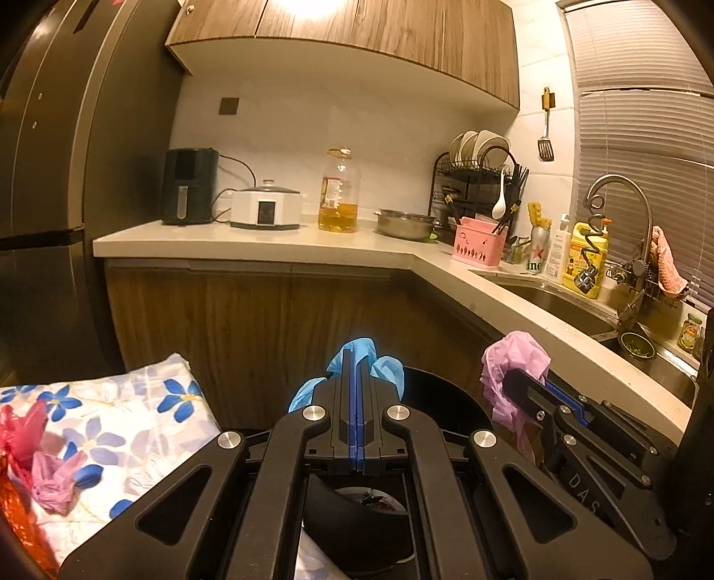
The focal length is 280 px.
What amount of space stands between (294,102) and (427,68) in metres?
0.614

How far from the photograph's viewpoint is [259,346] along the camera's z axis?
788 millimetres

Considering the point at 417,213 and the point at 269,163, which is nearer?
the point at 269,163

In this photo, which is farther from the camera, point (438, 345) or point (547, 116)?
point (547, 116)

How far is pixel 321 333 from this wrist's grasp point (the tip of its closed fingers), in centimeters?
70.8

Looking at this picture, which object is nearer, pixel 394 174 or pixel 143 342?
pixel 143 342

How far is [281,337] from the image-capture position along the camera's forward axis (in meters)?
0.797

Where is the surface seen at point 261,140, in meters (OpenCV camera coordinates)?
(-0.424, -0.685, 1.060)

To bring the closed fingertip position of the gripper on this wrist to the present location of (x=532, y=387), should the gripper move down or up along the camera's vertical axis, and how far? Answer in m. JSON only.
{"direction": "down", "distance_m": 0.019}

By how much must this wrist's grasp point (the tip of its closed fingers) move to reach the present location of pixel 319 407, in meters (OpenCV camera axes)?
(-0.011, 0.003, -0.047)

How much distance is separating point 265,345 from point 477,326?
59.1cm

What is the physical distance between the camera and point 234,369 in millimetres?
794

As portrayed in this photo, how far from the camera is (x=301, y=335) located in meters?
0.811

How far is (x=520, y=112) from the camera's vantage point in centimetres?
91.2

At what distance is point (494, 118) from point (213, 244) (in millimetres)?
1410

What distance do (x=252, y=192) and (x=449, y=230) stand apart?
883 millimetres

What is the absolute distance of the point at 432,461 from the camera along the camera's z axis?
0.060 metres

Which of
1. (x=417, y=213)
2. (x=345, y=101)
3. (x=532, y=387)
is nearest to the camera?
(x=532, y=387)

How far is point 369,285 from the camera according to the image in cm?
81.2

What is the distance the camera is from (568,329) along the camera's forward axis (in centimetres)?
34.7

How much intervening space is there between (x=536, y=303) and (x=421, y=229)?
563mm

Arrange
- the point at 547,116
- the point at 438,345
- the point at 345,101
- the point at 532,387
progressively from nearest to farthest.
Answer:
the point at 532,387 → the point at 438,345 → the point at 547,116 → the point at 345,101

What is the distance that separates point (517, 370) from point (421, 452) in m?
0.107

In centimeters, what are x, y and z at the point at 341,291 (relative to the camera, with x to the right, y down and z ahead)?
(-4.0, -0.2, 79.7)

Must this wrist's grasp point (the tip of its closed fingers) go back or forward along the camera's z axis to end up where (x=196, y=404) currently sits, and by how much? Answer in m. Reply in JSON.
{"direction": "forward", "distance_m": 0.200}

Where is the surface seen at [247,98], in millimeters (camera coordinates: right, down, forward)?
(-496, -890, 970)

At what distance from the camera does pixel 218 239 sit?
65.7 centimetres
